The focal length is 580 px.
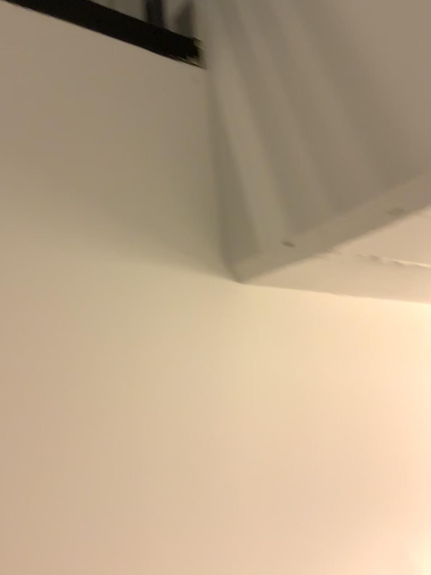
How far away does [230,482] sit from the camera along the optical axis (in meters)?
0.72

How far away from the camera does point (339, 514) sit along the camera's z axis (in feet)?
2.70

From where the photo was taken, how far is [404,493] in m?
0.90

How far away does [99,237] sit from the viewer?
2.30 ft

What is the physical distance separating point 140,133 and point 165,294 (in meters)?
0.23

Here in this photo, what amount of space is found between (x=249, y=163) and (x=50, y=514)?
479 mm

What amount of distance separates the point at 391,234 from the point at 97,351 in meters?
0.35

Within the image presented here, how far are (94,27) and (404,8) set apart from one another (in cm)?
46

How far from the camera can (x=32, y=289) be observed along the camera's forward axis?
0.63 meters

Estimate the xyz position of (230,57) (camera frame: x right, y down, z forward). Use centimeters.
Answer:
(2, -32, 80)

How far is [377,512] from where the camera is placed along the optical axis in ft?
2.82

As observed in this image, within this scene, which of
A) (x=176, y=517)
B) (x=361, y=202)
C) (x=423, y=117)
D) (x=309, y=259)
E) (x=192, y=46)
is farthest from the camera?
(x=192, y=46)

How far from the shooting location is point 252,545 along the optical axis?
714 mm

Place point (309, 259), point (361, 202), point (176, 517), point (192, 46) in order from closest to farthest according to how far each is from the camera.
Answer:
point (361, 202) < point (176, 517) < point (309, 259) < point (192, 46)

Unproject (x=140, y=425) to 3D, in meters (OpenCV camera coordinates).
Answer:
(-0.09, 0.16, 0.67)

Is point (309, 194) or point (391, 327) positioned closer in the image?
point (309, 194)

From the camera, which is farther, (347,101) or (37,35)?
(37,35)

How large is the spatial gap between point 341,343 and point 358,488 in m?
0.21

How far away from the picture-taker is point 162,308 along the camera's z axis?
28.6 inches

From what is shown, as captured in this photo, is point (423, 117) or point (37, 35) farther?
point (37, 35)

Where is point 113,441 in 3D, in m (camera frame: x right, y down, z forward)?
(-0.11, 0.17, 0.64)

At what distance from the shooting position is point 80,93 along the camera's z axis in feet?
2.43

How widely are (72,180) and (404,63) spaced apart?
394 mm
